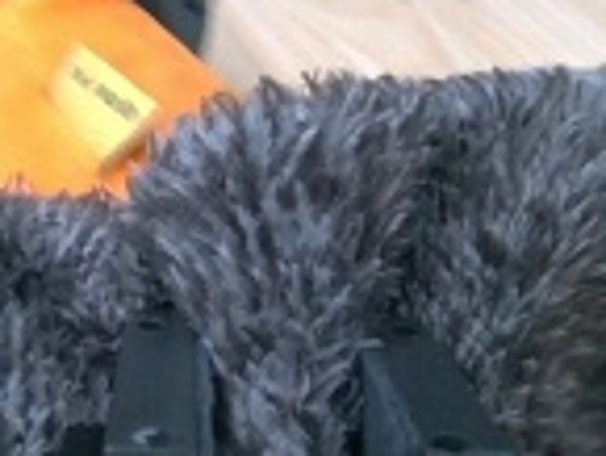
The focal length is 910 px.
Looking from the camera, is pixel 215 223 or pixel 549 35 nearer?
pixel 215 223

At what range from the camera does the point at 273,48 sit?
0.373 meters

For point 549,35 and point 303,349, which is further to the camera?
point 549,35

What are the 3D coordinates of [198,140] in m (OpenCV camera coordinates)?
(-0.010, -0.008, 0.087)

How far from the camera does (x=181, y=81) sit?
0.475ft

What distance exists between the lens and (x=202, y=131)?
0.087m

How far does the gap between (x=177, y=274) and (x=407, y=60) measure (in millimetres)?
286

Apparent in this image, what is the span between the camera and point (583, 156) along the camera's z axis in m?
0.097

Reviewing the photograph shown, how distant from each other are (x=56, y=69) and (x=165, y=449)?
7.6 cm

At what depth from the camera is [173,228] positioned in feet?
0.287

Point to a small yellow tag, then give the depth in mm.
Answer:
[102, 102], 129 mm

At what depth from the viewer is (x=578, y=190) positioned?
0.316 ft

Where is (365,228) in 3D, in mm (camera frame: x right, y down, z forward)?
(6, 0, 89)

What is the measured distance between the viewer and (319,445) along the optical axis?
8.6 cm

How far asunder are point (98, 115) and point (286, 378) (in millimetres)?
60

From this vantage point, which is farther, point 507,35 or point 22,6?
point 507,35

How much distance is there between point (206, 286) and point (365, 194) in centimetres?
1.7

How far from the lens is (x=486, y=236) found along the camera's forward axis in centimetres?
9.6
